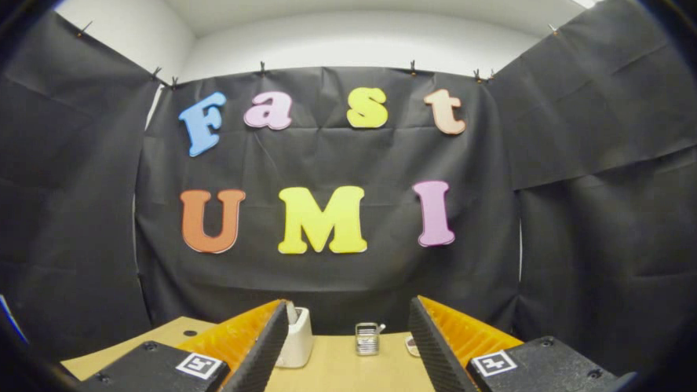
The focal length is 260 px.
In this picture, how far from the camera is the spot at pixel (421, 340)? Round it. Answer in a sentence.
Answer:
Along the camera's viewing axis, the spot at pixel (421, 340) is 12cm out.
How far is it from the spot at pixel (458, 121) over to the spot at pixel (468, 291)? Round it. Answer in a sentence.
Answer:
The estimated distance from the spot at pixel (468, 291) to the spot at pixel (458, 121) is 89cm.
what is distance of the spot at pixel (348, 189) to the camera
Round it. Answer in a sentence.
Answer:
The spot at pixel (348, 189) appears at a camera distance of 103cm.
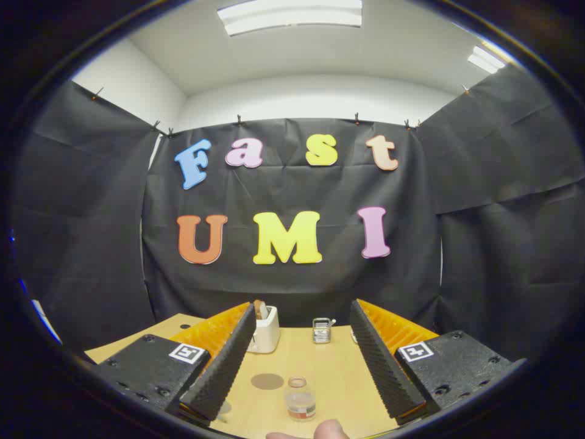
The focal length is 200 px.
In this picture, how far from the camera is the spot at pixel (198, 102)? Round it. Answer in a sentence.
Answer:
Along the camera's viewing axis, the spot at pixel (198, 102) is 160cm out.
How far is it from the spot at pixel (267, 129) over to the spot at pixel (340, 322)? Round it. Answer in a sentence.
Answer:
The estimated distance from the spot at pixel (340, 322) to the spot at pixel (267, 129) is 138cm.
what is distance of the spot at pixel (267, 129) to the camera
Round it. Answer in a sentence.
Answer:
The spot at pixel (267, 129) appears at a camera distance of 119cm.
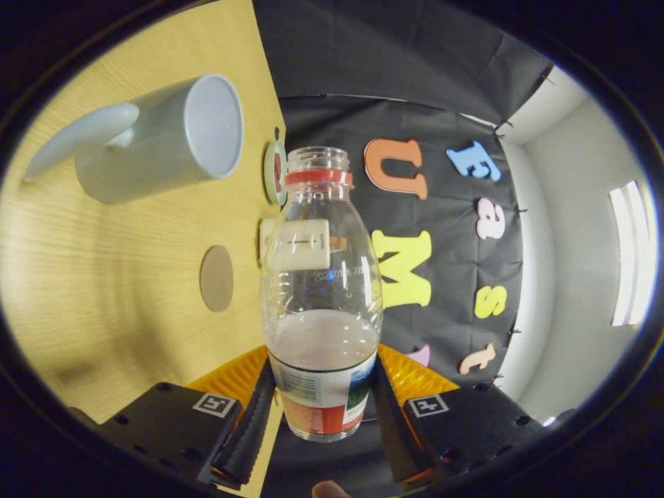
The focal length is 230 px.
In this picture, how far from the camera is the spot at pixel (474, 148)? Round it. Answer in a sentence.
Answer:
Along the camera's viewing axis, the spot at pixel (474, 148) is 102cm out.
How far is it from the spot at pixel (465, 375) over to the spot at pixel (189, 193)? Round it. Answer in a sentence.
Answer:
The estimated distance from the spot at pixel (189, 193) to the spot at pixel (465, 375) is 150cm.
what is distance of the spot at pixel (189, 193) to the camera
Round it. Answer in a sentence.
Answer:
The spot at pixel (189, 193) appears at a camera distance of 19cm.
